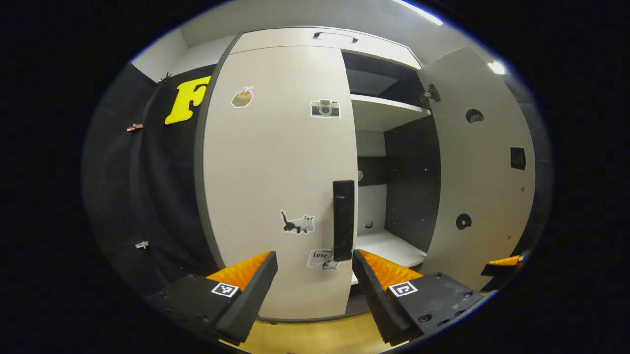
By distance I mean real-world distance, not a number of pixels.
distance point (x=261, y=87) to point (x=373, y=176): 524 mm
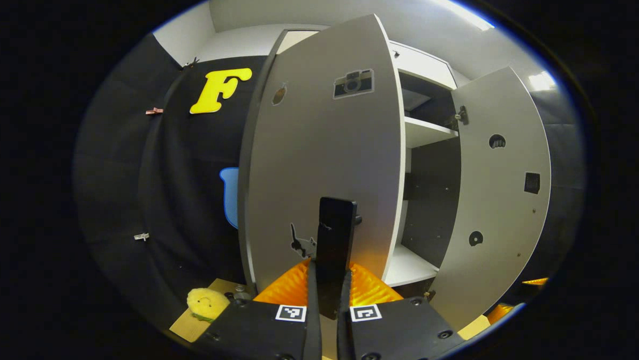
distance point (x=322, y=291) to point (x=183, y=177): 595 mm
